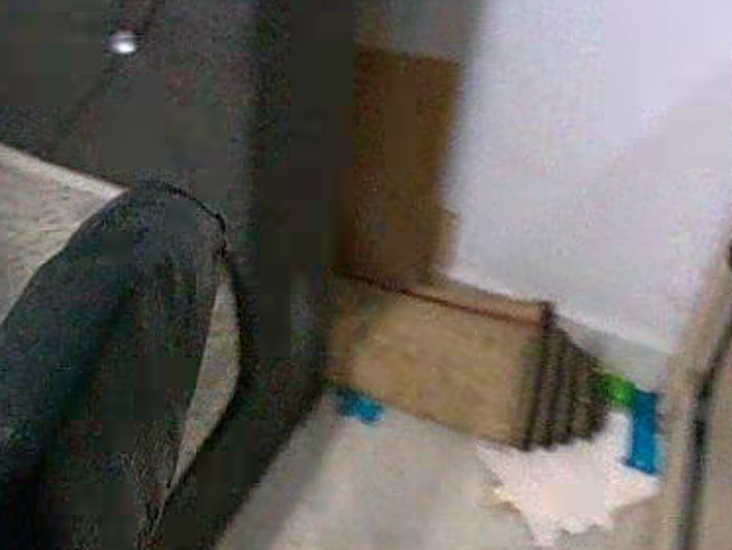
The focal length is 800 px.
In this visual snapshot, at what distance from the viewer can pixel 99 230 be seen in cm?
8.1

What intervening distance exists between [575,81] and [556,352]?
36.3 cm

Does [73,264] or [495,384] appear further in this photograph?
[495,384]

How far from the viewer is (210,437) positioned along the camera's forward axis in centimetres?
78.9

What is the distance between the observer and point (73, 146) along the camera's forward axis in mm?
754

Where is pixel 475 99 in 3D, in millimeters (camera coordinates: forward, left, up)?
(998, -142, 225)

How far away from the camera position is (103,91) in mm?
704

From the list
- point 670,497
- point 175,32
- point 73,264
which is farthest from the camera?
point 670,497

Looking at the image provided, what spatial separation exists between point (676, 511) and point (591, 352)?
0.961 feet

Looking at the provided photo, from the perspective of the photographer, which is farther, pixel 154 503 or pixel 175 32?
pixel 175 32

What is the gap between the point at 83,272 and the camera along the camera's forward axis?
2.90 inches

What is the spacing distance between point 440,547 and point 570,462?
0.20 m

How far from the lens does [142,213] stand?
8.4 centimetres

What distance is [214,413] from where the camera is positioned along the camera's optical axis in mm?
782

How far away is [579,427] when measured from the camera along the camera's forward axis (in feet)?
3.32

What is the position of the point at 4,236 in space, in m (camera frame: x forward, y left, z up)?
(0.687, 0.302, 0.033)
